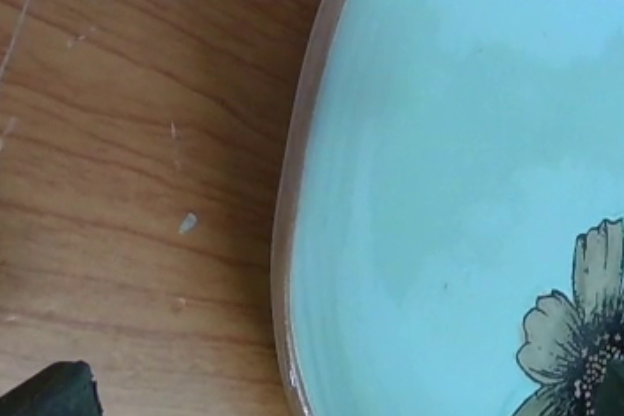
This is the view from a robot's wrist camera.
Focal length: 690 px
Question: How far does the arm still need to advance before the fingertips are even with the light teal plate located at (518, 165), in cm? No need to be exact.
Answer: approx. 9cm

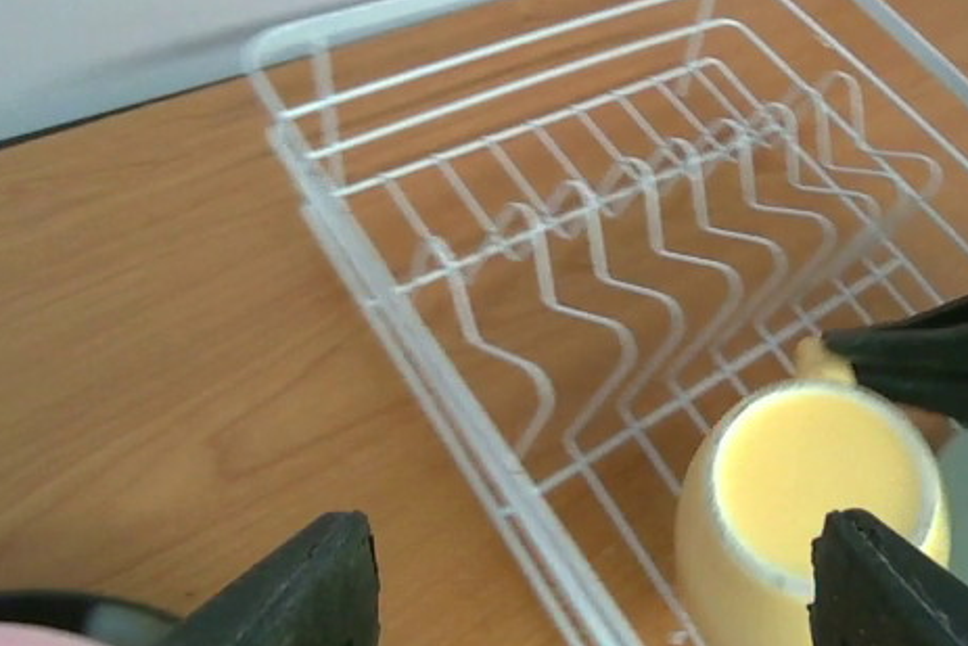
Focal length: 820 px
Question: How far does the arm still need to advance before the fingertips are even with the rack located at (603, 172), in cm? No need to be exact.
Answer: approx. 38cm

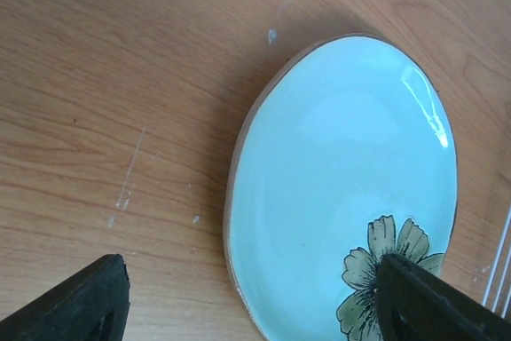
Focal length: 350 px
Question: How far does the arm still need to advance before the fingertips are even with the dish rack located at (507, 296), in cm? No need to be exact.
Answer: approx. 20cm

